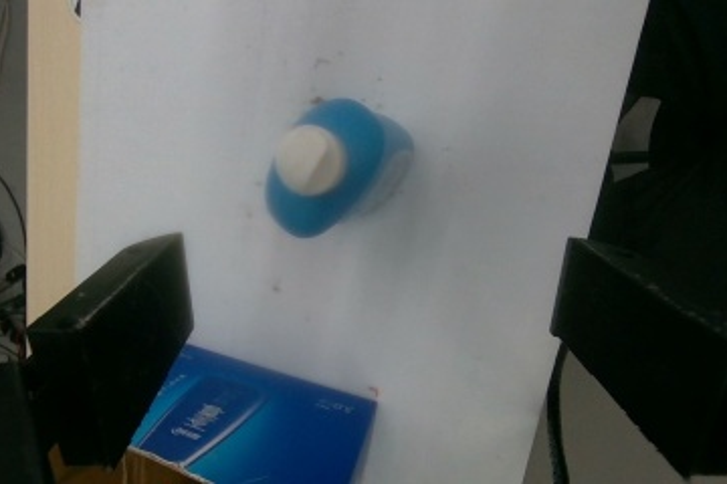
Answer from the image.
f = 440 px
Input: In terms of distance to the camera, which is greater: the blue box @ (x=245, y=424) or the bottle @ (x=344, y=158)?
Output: The blue box is more distant.
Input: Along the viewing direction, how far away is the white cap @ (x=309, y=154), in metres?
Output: Roughly 0.20 m from the viewpoint.
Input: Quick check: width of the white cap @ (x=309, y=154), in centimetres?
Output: roughly 3 cm
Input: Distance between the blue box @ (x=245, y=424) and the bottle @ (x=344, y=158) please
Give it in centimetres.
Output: Best guess: 25 cm.
